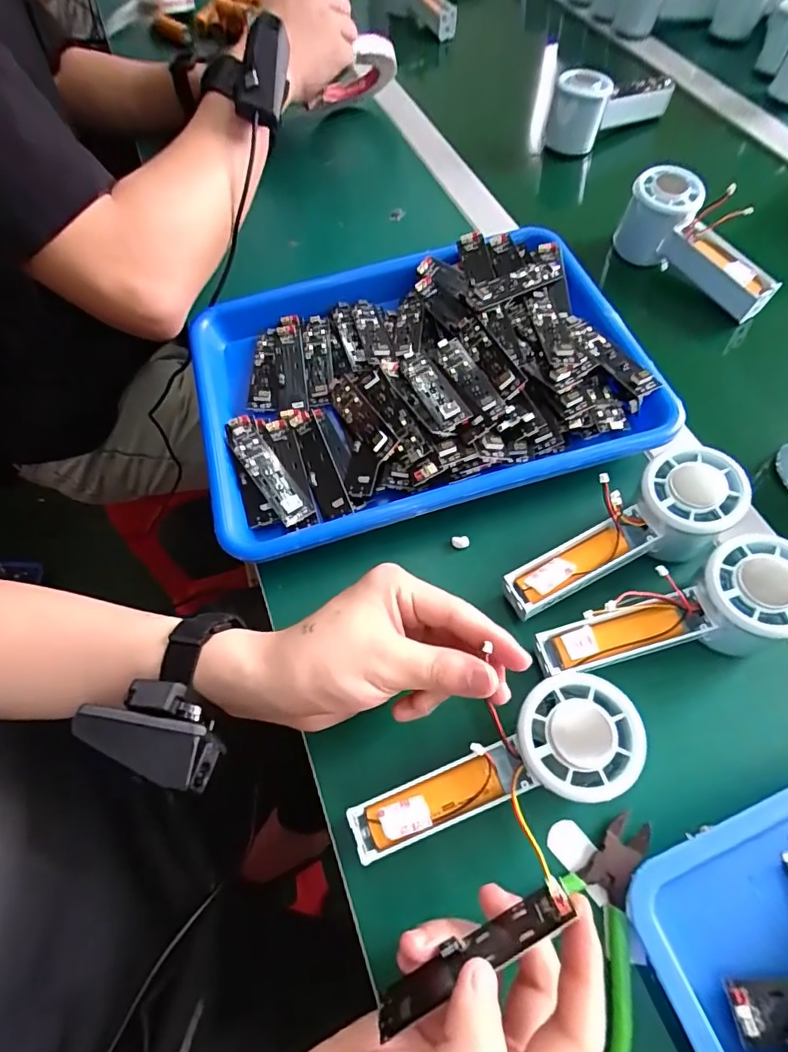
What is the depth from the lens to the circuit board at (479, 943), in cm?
21.3
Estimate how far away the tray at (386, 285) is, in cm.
40.6
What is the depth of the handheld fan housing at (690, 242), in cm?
45.5
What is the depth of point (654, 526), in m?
0.306
